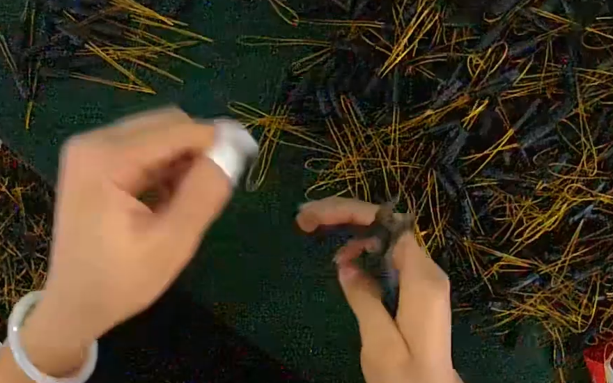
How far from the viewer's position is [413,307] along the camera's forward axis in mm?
211

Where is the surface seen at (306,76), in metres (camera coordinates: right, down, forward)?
(0.001, -0.096, 0.348)

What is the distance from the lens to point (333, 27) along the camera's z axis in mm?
358

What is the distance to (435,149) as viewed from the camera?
32.7 cm

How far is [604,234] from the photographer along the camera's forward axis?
0.311 m

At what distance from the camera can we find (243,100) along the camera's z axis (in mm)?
341

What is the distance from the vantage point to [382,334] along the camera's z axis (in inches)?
8.47

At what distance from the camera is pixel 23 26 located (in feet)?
1.027

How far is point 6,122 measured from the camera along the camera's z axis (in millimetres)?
308

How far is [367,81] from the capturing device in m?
0.349
